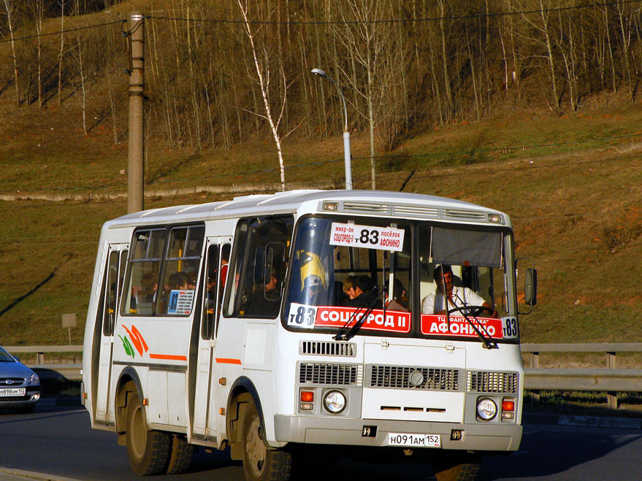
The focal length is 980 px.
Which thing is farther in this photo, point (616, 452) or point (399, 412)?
point (616, 452)

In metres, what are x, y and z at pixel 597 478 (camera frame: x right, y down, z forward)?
(2.91, 2.51, 10.24)

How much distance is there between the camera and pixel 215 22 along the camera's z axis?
71.0 m

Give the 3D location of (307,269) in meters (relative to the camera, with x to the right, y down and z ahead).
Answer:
(-0.12, 0.26, 8.73)

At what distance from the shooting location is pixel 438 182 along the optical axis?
152ft

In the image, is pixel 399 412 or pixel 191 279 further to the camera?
pixel 191 279

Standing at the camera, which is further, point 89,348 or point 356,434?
point 89,348

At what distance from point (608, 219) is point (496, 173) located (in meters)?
10.6

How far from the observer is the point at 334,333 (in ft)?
28.3

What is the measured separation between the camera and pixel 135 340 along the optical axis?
460 inches

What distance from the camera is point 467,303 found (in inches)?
358

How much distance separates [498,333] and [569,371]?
7.47 meters

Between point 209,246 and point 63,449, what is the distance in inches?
199

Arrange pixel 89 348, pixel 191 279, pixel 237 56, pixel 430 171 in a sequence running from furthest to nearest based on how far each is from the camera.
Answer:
1. pixel 237 56
2. pixel 430 171
3. pixel 89 348
4. pixel 191 279

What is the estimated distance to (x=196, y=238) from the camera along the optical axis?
35.7 feet

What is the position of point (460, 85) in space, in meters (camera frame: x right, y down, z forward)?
(9.73, -10.80, 68.25)

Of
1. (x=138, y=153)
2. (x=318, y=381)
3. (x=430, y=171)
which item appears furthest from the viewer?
(x=430, y=171)

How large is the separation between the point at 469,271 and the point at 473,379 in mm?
1031

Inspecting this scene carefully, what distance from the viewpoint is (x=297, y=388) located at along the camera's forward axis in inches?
334

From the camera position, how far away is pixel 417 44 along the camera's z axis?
67194 mm

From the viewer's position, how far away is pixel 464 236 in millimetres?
9289

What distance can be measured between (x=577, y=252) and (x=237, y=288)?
84.2 feet

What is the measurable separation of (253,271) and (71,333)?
90.8 feet
